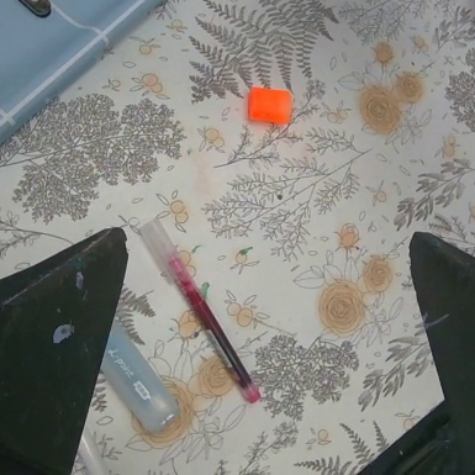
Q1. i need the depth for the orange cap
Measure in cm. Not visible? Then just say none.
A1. 37.0

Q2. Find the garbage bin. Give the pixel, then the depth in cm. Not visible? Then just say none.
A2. none

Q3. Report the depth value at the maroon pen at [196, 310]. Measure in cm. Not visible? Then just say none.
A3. 32.6

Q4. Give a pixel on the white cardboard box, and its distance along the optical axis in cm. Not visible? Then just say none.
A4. none

